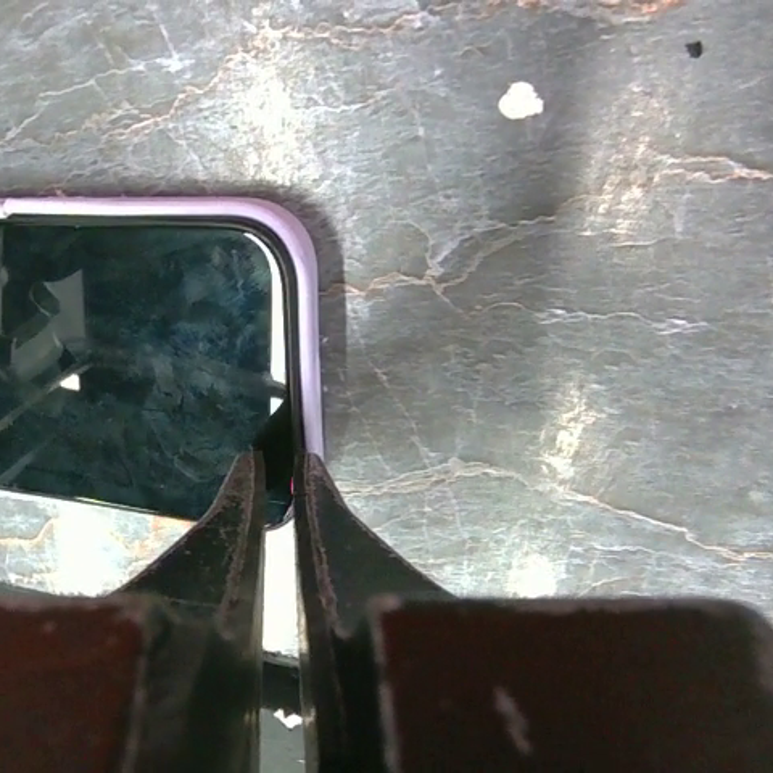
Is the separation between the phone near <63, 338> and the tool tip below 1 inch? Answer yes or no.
no
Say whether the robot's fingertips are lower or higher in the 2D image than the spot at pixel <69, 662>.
higher
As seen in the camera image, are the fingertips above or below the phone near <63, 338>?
below
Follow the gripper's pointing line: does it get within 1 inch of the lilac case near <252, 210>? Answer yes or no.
no
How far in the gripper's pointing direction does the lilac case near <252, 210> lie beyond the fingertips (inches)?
1.4
